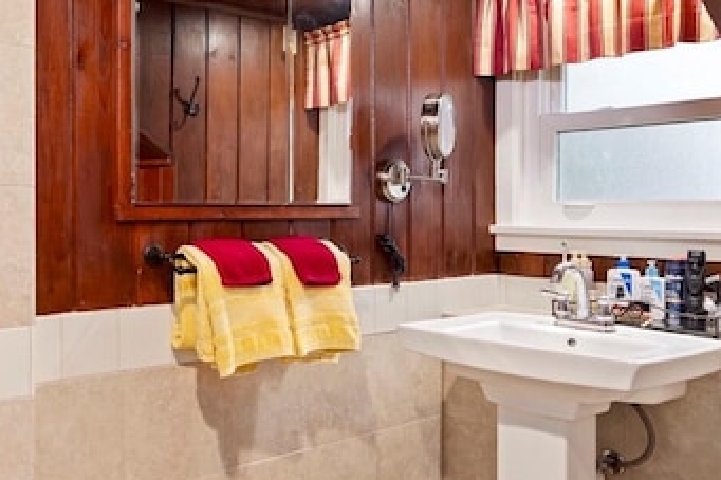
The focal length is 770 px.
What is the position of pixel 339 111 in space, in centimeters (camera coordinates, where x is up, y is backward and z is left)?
(39, -233, 7)

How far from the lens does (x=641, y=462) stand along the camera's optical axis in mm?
2161

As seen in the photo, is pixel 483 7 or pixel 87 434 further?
pixel 483 7

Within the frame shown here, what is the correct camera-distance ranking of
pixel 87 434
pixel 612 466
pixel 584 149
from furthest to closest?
pixel 584 149
pixel 612 466
pixel 87 434

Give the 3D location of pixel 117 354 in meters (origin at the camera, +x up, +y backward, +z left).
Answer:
(-0.28, -1.83, 0.60)

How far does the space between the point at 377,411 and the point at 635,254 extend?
3.01 ft

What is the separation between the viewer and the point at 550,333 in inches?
87.0

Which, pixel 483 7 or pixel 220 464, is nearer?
pixel 220 464

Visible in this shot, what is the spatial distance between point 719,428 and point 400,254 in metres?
1.00

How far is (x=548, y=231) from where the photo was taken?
2.60m

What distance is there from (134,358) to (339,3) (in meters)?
1.22

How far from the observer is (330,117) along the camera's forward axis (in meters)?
2.31

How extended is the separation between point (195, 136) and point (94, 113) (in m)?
0.29

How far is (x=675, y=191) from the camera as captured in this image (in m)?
2.41

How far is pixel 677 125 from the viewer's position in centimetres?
241

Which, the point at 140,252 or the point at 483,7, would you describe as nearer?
the point at 140,252

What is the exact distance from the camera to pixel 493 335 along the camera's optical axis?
2241mm

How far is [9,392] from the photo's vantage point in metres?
1.58

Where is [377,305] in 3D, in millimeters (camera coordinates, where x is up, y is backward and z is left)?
(-207, -2432, -48)

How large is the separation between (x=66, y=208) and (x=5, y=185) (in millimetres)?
200

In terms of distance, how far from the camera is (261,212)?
6.97 ft

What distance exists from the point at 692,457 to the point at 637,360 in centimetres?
57

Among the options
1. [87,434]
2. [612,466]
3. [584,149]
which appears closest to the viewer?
[87,434]
